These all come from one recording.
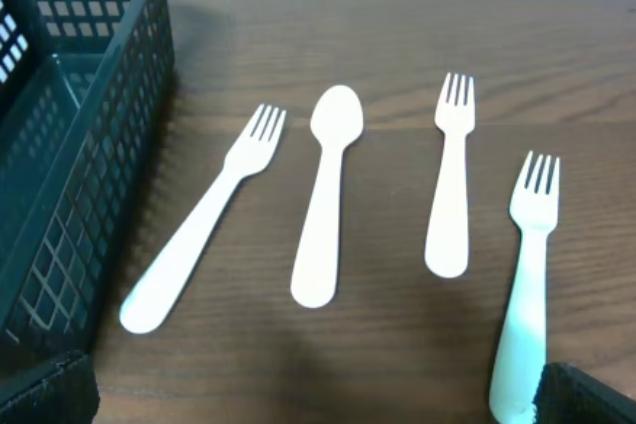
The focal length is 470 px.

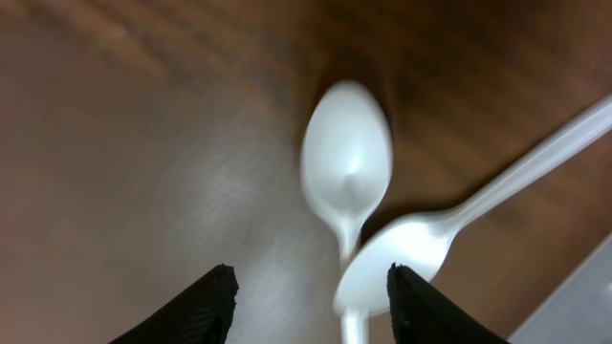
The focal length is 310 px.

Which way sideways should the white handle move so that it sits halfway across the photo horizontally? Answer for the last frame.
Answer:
Left.
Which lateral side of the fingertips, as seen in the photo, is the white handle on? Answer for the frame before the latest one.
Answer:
Right.
